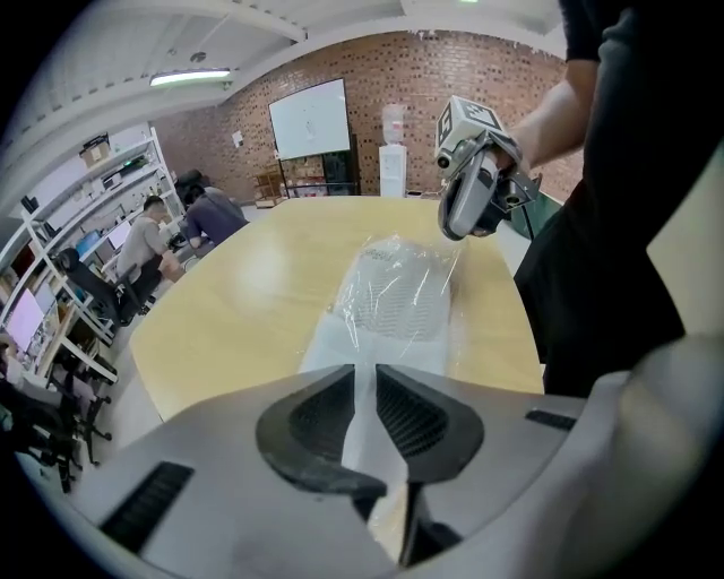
**Say whether pixel (x=238, y=224) sits closer to the lens than the point @ (x=396, y=296) does. Yes or no?**
no

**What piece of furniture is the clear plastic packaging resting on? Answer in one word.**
Table

**What's the 3D distance the point @ (x=396, y=296) to pixel (x=361, y=148), in inches?**
107.7

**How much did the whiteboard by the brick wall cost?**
The photo can't show what the whiteboard cost.

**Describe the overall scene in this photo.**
This is a wide fisheye view of an indoor workspace with a brick wall, a whiteboard and white shelving. A large pale wooden table holds an item in clear plastic, and a person on the right holds a gripper-like device with a black-and-white marker on it. Other people are seated by the shelves and desks on the left.

